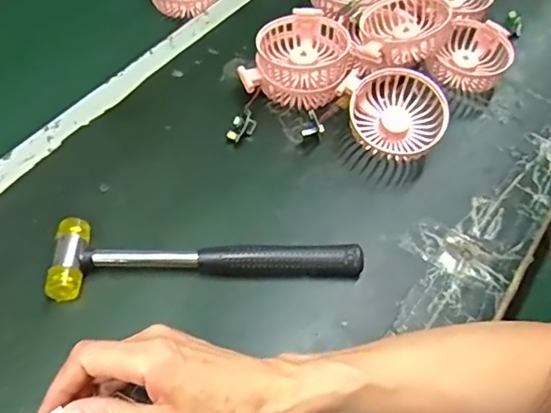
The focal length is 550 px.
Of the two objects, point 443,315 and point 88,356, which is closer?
point 88,356

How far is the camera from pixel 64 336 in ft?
1.374

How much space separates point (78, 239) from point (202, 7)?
1.186 feet

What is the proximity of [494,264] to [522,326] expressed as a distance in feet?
0.305

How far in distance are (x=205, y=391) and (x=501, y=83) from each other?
0.467 meters

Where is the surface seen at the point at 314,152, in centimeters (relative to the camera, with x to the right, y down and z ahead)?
(3.7, -5.2, 52.8)

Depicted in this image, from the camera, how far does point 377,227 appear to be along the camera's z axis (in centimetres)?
48.2

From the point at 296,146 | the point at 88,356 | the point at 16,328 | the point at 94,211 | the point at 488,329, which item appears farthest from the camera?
the point at 296,146

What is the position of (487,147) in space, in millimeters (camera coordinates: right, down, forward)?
(214, -59, 553)

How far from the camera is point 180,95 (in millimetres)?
564

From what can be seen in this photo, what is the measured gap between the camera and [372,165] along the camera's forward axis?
52.3 cm

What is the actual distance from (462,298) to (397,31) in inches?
11.10

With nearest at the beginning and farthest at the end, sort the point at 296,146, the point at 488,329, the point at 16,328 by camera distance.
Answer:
the point at 488,329 → the point at 16,328 → the point at 296,146

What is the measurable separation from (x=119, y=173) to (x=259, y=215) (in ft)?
0.432

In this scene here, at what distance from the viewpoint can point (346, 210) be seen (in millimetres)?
491

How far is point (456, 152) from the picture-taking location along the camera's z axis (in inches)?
21.49

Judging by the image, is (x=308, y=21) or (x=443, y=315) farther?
(x=308, y=21)

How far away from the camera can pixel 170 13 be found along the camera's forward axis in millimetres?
668

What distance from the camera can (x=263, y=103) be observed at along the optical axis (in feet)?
1.833

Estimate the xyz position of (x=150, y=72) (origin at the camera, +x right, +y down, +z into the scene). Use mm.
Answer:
(-129, -139, 583)

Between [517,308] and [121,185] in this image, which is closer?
[121,185]

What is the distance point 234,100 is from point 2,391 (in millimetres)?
326

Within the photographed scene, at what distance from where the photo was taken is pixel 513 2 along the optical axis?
74.8 centimetres
